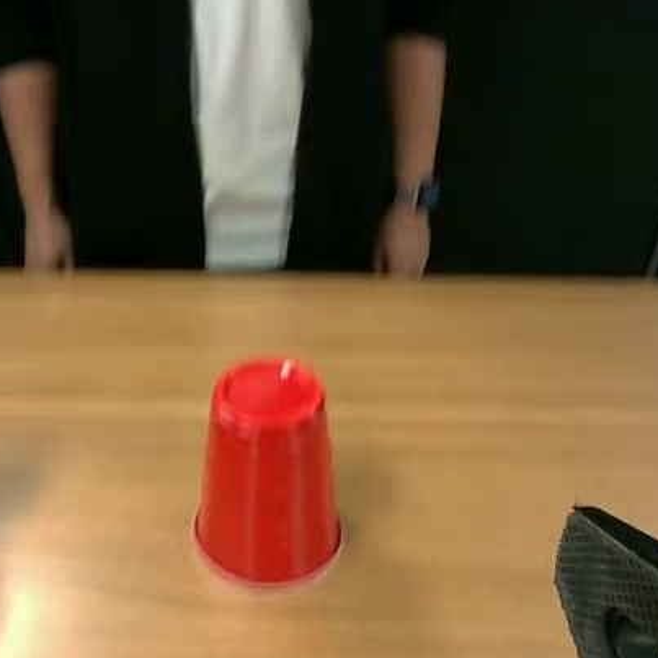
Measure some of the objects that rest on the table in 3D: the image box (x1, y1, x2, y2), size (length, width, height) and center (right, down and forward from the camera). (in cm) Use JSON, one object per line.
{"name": "red plastic cup", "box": [194, 359, 341, 585], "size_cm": [7.3, 7.1, 11.3], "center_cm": [-3.8, 9.1, 37.0]}

